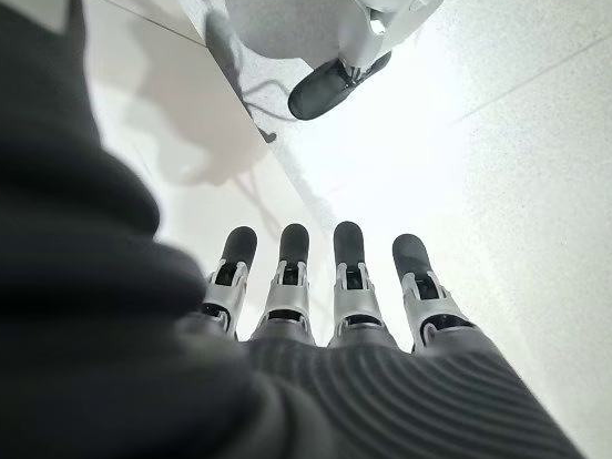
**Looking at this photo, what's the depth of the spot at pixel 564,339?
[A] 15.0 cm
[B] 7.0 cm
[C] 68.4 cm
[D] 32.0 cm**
[C] 68.4 cm

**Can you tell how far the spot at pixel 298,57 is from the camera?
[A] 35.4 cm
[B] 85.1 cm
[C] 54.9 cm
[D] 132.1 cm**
[C] 54.9 cm

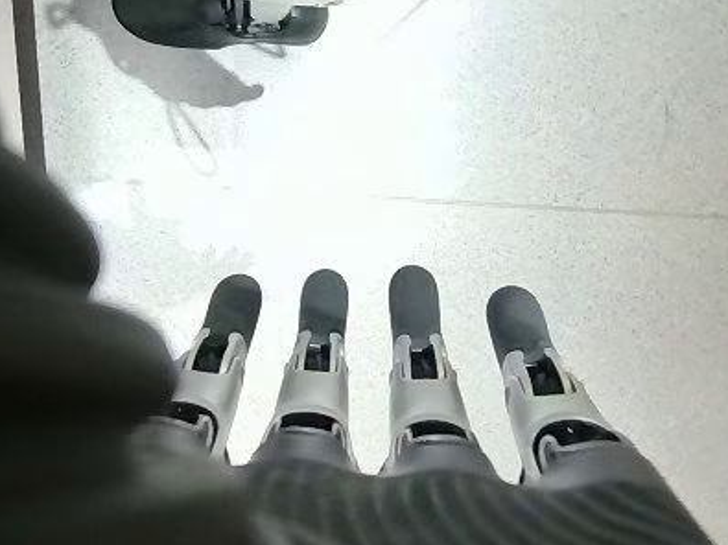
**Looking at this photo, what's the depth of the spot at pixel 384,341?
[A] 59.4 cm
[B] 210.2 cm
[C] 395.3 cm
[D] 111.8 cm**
[A] 59.4 cm

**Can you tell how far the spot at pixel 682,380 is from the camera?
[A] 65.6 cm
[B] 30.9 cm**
[A] 65.6 cm

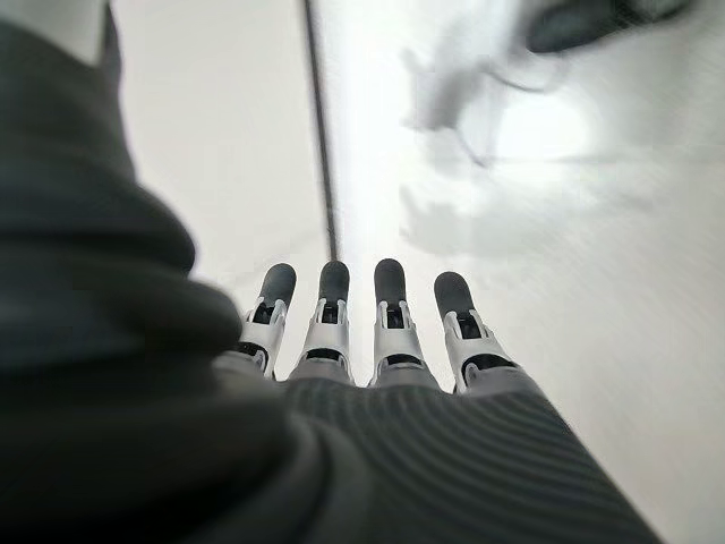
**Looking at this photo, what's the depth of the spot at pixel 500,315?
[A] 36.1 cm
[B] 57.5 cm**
[B] 57.5 cm

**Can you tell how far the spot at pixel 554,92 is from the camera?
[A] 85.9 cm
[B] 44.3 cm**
[B] 44.3 cm

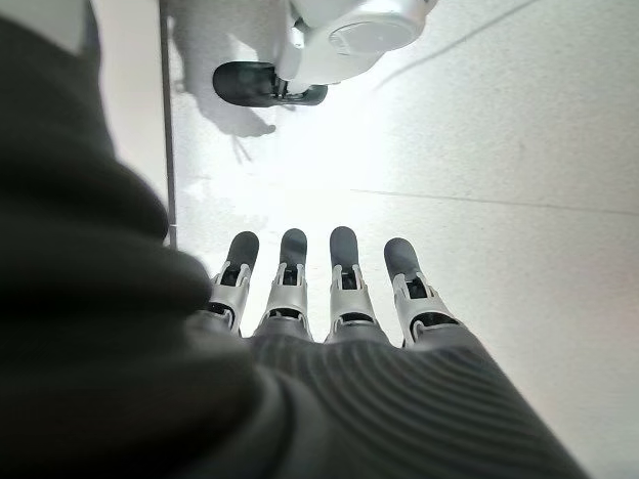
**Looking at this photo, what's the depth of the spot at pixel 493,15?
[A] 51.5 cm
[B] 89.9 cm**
[A] 51.5 cm

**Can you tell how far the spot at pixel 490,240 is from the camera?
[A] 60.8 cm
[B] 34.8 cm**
[A] 60.8 cm

